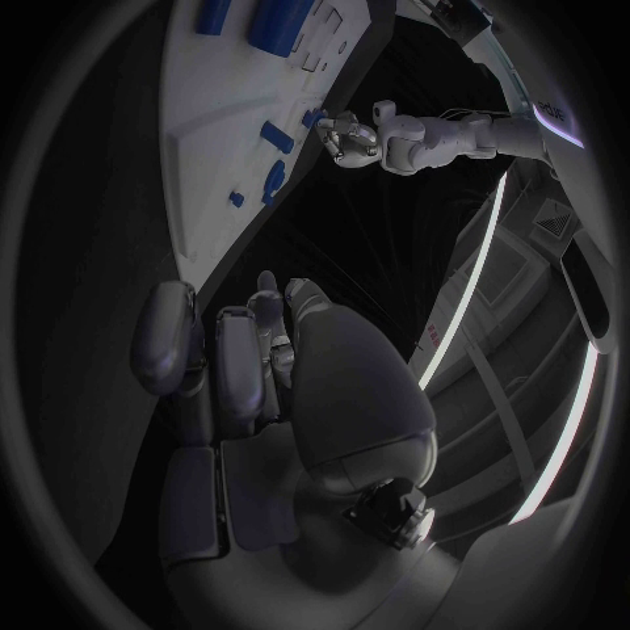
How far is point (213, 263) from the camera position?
259 millimetres

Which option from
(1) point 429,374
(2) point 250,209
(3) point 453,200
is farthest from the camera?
(1) point 429,374

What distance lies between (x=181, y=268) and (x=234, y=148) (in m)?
0.12

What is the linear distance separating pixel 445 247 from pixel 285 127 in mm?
1439

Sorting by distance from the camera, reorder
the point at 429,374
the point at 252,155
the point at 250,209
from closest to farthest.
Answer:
the point at 252,155, the point at 250,209, the point at 429,374

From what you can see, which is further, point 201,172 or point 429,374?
point 429,374

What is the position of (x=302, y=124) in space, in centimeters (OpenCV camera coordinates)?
(-1.5, -28.1, 25.4)

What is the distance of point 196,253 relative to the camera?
18.5 centimetres

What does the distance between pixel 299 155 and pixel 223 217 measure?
0.34 meters

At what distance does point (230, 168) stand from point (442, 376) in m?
3.27

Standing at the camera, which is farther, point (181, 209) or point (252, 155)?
point (252, 155)

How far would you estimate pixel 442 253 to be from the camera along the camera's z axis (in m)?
1.14

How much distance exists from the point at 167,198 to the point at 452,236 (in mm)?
1655

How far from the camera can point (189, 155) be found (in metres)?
0.08

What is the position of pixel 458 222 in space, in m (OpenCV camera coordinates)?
(1.197, -0.596, 1.060)

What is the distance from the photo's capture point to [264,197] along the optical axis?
0.33 m

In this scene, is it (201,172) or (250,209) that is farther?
(250,209)

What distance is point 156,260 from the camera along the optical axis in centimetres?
12.4

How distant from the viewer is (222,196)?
15.8 centimetres

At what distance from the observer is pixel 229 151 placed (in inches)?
4.78

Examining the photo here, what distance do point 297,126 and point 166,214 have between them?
265mm

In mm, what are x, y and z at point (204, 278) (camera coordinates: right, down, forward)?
(-169, -45, 251)

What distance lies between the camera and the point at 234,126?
10.6 centimetres
